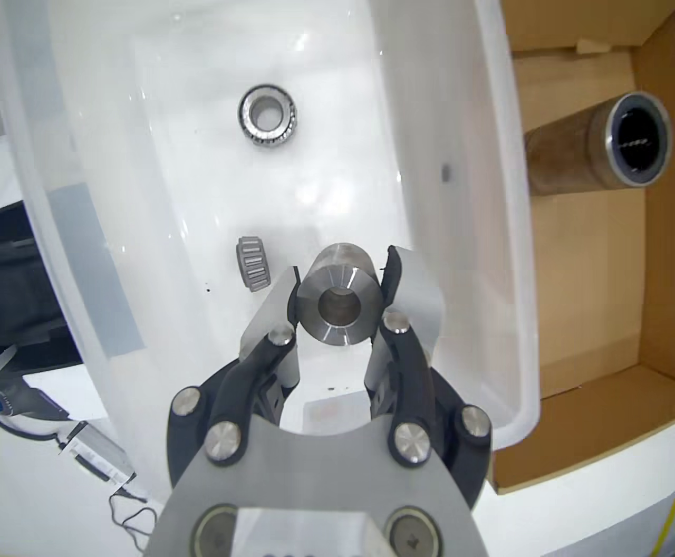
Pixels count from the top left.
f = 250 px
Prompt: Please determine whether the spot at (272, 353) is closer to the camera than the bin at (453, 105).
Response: yes

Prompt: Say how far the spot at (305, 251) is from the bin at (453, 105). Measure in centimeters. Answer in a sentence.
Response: The Euclidean distance from the spot at (305, 251) to the bin at (453, 105) measures 12.7 cm.

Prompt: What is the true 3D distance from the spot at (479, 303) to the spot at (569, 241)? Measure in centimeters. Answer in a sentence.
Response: The distance separating the spot at (479, 303) and the spot at (569, 241) is roughly 13.6 cm.

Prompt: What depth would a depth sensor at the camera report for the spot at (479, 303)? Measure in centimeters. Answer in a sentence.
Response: The spot at (479, 303) appears at a camera distance of 13.1 cm.

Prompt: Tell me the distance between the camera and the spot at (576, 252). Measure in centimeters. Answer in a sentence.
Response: Along the camera's viewing axis, the spot at (576, 252) is 19.4 cm out.

